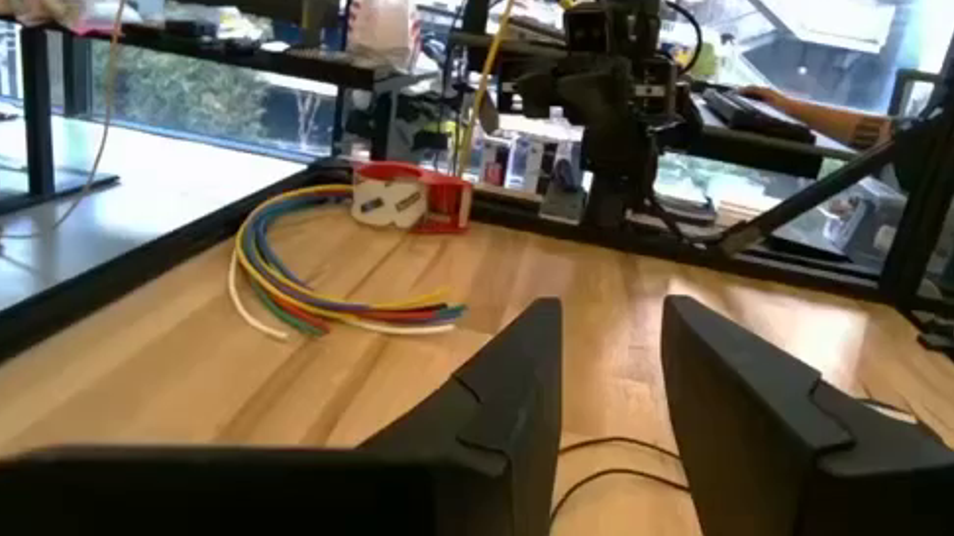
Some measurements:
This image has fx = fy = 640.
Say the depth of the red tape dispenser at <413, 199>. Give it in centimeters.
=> Approximately 70.7 centimeters.
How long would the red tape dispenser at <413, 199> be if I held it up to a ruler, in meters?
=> It's 0.130 meters long.
